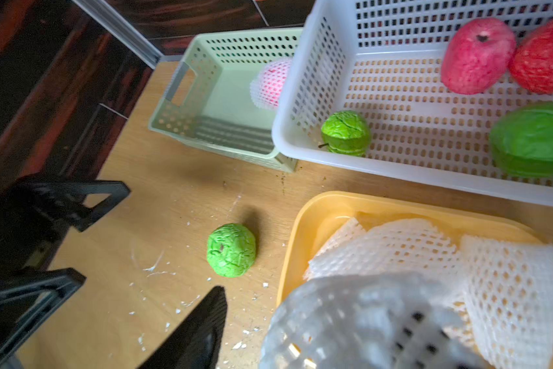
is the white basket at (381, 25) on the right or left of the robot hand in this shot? Right
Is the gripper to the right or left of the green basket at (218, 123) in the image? Right
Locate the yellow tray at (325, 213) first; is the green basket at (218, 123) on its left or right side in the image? Left
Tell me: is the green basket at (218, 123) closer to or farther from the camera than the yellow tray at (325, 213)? Farther
